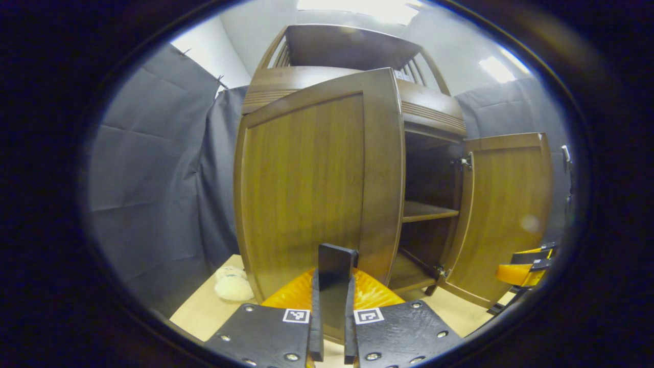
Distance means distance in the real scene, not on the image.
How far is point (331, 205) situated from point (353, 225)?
16 mm

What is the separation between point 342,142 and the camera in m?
0.074

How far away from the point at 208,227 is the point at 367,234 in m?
0.381

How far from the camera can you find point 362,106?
67mm

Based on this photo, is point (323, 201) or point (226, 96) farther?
point (226, 96)

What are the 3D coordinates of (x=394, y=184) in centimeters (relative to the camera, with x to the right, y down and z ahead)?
(2.7, -0.1, 6.2)

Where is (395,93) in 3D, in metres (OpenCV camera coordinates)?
(0.031, -0.048, 0.058)

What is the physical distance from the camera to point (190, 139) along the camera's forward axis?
25.3cm

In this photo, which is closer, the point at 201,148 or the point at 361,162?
the point at 361,162

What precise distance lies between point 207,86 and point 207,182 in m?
0.286

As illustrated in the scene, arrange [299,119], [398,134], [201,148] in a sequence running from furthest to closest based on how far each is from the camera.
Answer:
[201,148]
[299,119]
[398,134]

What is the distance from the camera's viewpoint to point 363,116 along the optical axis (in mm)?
67

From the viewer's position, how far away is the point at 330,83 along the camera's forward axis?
73mm

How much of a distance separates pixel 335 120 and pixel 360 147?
0.021 meters

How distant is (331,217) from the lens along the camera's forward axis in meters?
0.080

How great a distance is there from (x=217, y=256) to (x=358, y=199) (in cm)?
40.9

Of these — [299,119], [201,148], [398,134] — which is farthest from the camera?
[201,148]

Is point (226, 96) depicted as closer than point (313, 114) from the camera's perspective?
No

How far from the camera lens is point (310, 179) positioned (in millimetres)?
84

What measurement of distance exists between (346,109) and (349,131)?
0.014 metres

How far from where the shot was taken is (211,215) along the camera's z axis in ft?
0.988

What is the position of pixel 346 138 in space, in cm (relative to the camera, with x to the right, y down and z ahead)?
(0.9, -2.6, 7.3)

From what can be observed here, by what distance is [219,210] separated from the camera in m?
0.304
